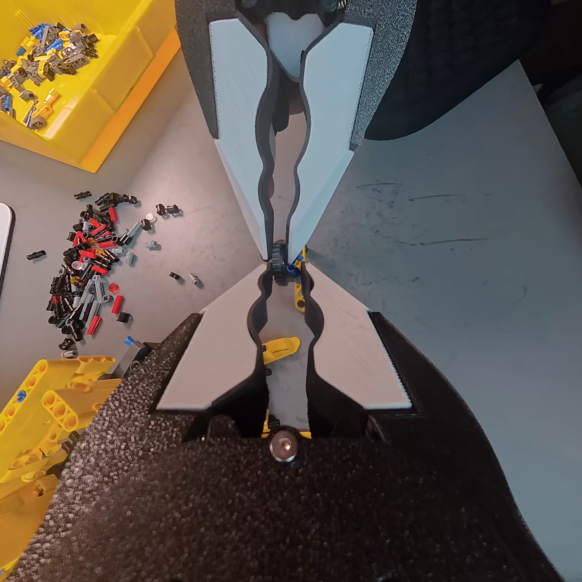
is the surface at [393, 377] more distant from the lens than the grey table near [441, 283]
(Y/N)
N
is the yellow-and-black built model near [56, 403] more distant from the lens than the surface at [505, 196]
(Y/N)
N
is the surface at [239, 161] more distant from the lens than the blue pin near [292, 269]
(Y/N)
N
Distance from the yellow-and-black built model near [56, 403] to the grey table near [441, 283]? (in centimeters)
Roughly 21.9 centimeters
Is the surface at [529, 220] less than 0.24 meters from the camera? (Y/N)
Y
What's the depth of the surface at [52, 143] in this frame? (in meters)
Roughly 0.206 meters
